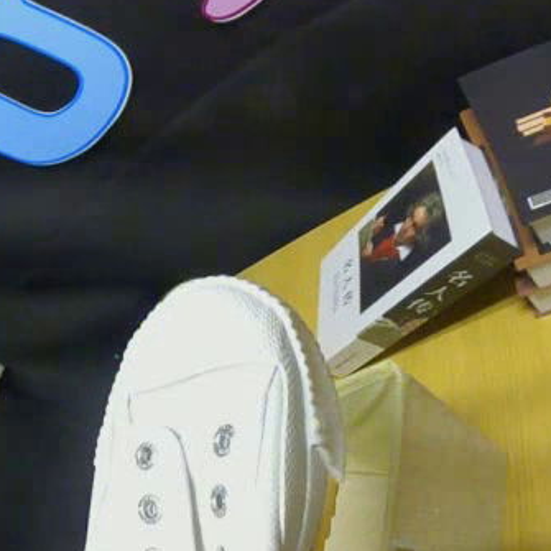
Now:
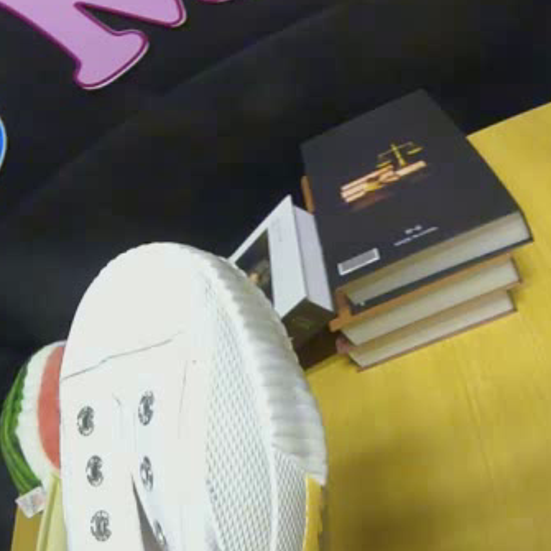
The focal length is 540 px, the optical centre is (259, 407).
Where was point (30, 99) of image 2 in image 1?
[155, 33]
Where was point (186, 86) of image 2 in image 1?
[323, 20]
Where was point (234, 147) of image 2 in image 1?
[381, 81]
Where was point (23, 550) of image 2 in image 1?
hidden
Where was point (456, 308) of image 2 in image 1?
out of view
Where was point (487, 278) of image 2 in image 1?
out of view
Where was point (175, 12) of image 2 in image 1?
out of view
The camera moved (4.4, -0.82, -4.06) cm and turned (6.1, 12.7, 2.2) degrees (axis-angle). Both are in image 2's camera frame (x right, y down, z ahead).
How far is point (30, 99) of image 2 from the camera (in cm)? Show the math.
In image 1: (155, 33)
Lens distortion: too large to triangulate
Depth ≈ 58.2 cm
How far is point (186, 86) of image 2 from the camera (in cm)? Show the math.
In image 1: (323, 20)
Lens distortion: too large to triangulate
Depth ≈ 60.8 cm
